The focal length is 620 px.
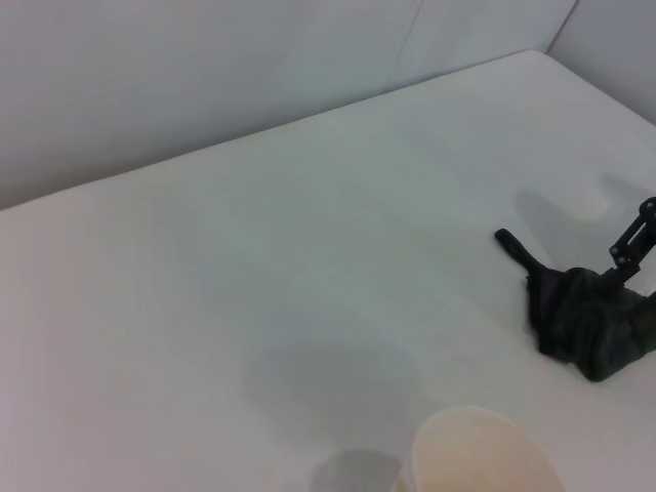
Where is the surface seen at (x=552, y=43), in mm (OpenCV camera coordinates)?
(324, -289, 883)

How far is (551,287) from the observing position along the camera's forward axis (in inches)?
18.54

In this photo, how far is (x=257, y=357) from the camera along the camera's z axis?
0.36 meters

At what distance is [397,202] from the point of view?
1.684ft

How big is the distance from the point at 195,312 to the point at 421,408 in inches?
5.76

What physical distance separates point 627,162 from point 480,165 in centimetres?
22.2

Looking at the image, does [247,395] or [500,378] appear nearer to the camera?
[247,395]

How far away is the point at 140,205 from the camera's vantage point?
416mm

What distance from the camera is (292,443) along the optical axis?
0.33m

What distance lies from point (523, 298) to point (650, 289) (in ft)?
0.47

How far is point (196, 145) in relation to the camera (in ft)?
1.62

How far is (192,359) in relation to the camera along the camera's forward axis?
0.35 meters

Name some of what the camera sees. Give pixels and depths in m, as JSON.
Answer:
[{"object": "cloth", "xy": [596, 333], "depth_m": 0.439}]

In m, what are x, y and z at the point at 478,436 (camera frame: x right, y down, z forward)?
(0.071, 0.085, 0.286)

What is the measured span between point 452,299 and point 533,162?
0.26 meters

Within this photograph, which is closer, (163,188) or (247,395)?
(247,395)

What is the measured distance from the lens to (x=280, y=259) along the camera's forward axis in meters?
0.42

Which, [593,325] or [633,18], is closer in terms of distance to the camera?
[593,325]
